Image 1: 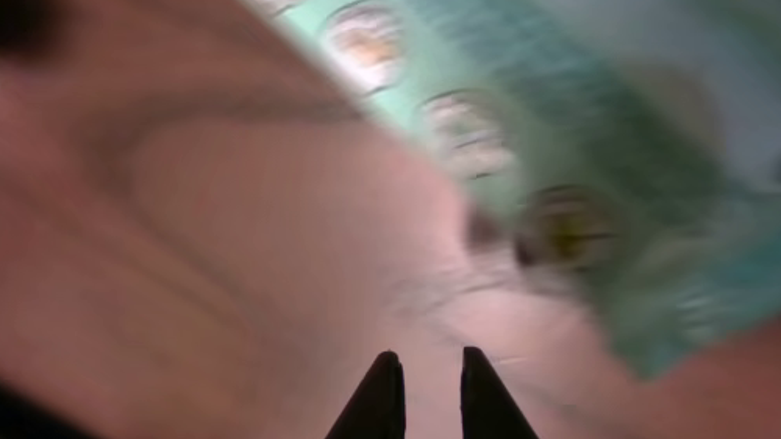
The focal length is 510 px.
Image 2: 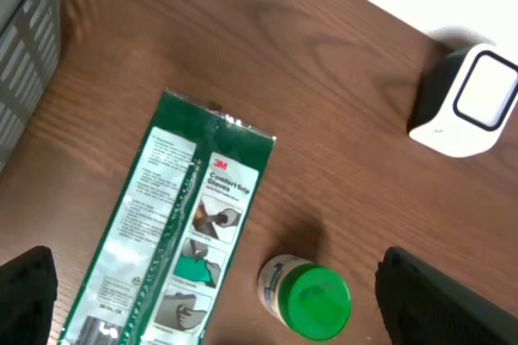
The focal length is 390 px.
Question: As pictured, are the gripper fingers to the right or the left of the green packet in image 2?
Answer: right

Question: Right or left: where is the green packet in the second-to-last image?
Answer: right

